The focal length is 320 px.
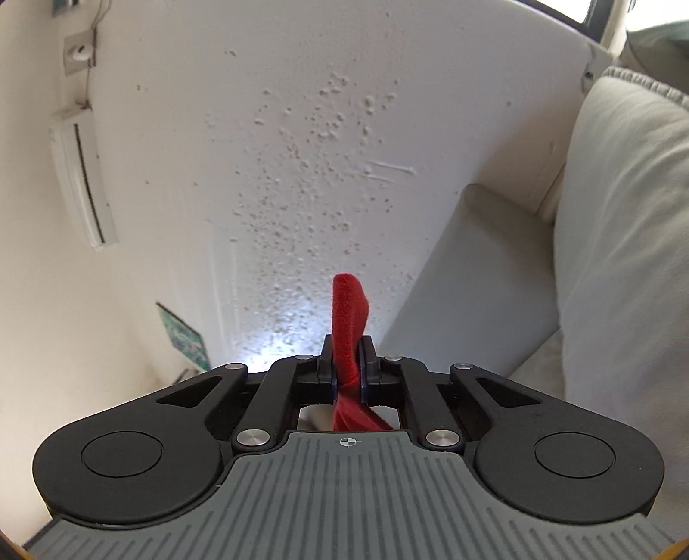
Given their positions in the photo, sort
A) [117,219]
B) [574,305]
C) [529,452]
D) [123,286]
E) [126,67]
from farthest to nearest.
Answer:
[123,286] → [117,219] → [126,67] → [574,305] → [529,452]

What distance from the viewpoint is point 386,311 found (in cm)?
86.6

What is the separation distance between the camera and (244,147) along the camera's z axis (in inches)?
29.98

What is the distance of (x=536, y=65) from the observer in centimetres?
38.4

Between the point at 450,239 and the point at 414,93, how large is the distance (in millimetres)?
277

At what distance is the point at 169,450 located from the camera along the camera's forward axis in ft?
0.160

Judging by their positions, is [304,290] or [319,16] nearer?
[319,16]

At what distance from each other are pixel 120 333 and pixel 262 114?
2.641 meters

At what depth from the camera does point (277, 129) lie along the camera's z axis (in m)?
0.689

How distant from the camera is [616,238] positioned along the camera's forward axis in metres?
0.175

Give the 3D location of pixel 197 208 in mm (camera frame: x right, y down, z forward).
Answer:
(-532, -222, 993)

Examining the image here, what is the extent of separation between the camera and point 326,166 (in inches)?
27.28

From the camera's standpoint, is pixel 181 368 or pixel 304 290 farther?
pixel 181 368

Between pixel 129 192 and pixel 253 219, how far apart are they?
0.807 m

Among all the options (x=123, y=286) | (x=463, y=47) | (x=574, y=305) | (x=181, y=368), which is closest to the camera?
(x=574, y=305)

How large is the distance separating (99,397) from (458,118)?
354.2 centimetres

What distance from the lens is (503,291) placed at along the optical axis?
1.563ft

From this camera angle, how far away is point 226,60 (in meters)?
0.625

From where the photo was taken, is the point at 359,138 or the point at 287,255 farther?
the point at 287,255

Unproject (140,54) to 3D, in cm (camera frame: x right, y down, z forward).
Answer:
(-71.0, -73.2, 70.7)

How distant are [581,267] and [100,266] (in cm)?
282.0

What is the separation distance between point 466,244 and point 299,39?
0.530 m

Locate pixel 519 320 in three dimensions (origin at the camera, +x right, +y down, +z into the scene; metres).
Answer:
(0.268, 0.077, 0.466)
